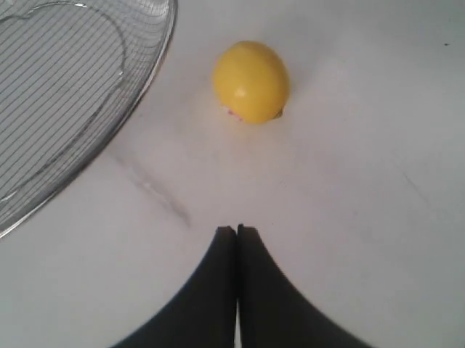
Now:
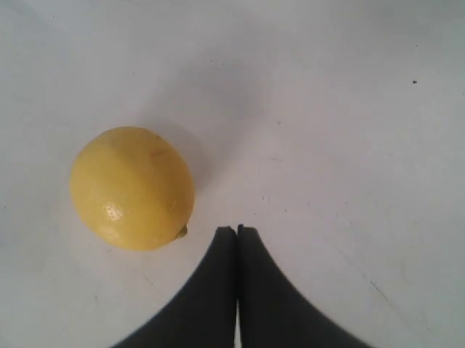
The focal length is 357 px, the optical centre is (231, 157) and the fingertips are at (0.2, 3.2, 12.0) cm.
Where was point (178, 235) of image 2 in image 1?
[276, 116]
